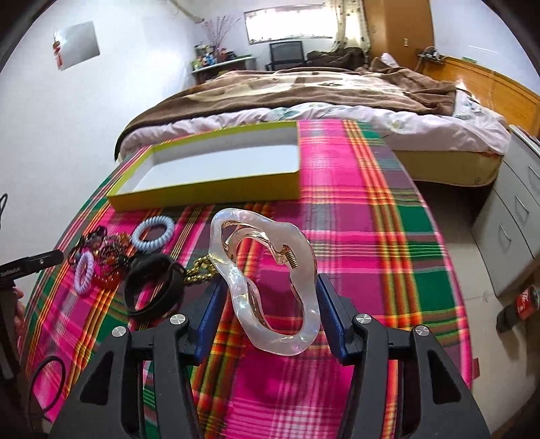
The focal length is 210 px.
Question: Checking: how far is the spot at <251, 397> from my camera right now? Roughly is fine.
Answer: around 10 cm

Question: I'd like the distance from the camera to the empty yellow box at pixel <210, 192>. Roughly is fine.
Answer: around 21 cm

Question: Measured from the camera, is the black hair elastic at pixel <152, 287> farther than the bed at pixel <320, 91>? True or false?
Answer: false

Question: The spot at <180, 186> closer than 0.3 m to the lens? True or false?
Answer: true

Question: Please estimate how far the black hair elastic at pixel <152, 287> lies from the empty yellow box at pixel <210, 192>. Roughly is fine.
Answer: around 11 cm

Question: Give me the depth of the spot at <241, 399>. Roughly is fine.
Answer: around 9 cm

